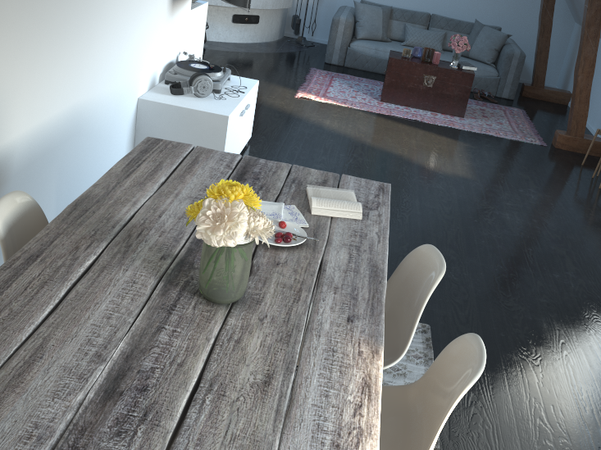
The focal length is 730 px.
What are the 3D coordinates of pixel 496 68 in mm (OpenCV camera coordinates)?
(2499, -1997, 9102)

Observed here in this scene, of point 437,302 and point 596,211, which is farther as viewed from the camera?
point 596,211

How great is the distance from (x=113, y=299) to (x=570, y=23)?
9.17 m

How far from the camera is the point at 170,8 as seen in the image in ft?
16.5

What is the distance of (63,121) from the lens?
3.66 metres

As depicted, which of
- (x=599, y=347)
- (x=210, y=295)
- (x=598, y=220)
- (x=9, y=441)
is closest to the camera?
(x=9, y=441)

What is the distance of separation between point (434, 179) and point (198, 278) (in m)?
3.82

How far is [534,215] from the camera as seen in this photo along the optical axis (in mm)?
5424

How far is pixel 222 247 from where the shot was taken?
2035 millimetres

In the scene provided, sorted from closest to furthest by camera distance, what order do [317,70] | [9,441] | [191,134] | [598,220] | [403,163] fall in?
[9,441], [191,134], [598,220], [403,163], [317,70]

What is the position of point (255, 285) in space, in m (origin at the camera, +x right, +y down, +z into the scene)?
(-0.14, 0.19, 2.28)

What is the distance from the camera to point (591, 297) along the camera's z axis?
4327mm

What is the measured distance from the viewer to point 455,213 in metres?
5.20

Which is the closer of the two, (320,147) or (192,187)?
(192,187)

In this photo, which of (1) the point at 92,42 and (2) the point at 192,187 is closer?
(2) the point at 192,187

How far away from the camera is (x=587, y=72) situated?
691cm

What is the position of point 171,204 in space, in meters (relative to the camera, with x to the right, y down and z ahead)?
(-0.47, -0.08, 2.71)

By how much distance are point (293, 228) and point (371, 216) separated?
1.31 feet

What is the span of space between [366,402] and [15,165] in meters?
2.13

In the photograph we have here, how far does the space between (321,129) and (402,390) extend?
432 centimetres

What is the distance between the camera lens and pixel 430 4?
387 inches

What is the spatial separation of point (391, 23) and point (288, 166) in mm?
6623

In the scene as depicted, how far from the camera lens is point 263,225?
205 centimetres
